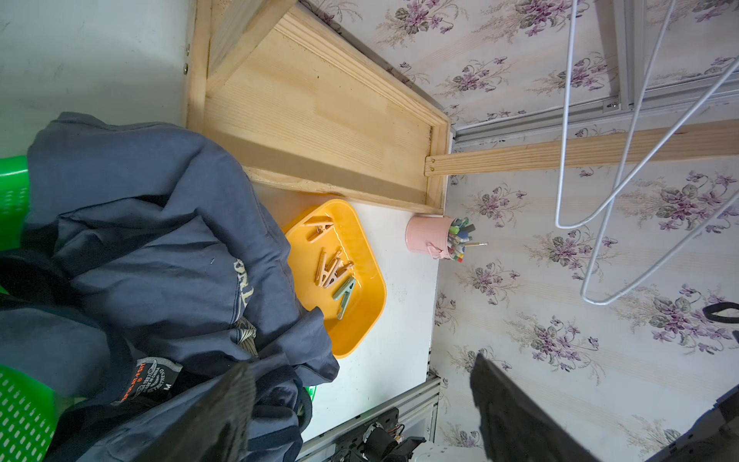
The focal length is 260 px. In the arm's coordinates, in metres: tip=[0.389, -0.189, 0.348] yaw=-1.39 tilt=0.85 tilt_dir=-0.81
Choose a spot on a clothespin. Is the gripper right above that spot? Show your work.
Clothespin: pixel (345, 291)
Where the gripper would land: (207, 274)
Gap right in the image ~ 0.254 m
Gap up in the image ~ -0.082 m
Image right, in the arm's axes = (cos(yaw), sin(yaw)) = (cos(-1.39), sin(-1.39)) = (0.180, -0.984)
Image up, in the arm's axes = (-sin(yaw), cos(yaw)) = (0.984, 0.180)
Move = gap right * image right + gap up * image up = 0.254 * (0.180, -0.984) + (-0.082) * (0.984, 0.180) = (-0.035, -0.265) m
Target = tip + move = (0.389, -0.189) + (-0.035, -0.265) = (0.354, -0.454) m
Length of the move = sqrt((-0.035)**2 + (-0.265)**2) = 0.267 m
Lined up (within 0.02 m)? 0.267 >= 0.02, so no
